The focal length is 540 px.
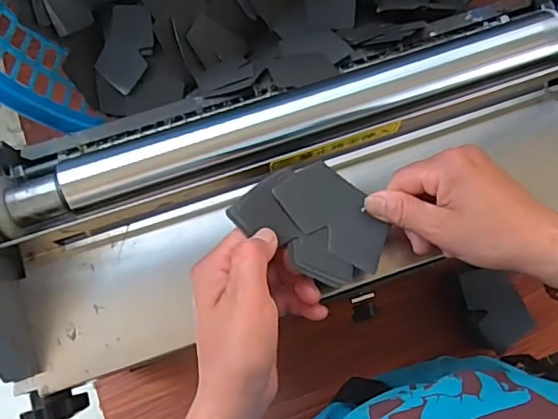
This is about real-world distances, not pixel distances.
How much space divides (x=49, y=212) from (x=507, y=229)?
0.306 m

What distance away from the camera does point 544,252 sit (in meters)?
0.306

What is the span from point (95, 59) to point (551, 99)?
16.88 inches

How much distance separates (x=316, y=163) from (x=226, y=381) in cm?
16.0

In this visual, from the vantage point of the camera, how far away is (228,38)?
0.566 meters

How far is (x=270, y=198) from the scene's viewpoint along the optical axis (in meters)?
0.351

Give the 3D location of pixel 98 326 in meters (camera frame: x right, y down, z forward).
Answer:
(-0.129, 0.084, 0.394)

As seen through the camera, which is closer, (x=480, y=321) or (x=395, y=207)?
(x=395, y=207)

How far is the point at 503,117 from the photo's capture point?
0.428 metres

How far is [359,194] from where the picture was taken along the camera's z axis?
37.0 cm

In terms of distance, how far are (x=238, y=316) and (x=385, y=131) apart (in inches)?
7.11

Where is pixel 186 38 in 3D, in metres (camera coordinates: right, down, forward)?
(-0.089, -0.167, 0.535)

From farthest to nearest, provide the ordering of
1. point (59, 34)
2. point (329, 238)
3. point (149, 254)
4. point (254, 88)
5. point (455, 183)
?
point (59, 34)
point (254, 88)
point (149, 254)
point (329, 238)
point (455, 183)

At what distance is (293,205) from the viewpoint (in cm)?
35.6

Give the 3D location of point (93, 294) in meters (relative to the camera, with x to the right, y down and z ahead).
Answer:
(-0.134, 0.062, 0.399)

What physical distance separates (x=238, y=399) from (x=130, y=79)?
361 millimetres

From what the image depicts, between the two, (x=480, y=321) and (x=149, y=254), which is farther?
(x=480, y=321)

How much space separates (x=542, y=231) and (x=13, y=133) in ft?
1.885

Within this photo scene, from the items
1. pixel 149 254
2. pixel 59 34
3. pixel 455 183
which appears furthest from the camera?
pixel 59 34

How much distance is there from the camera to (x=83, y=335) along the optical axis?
0.392m

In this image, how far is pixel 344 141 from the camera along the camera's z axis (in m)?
0.391

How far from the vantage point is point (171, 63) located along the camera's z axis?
543 mm

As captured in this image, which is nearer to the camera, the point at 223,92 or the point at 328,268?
the point at 328,268
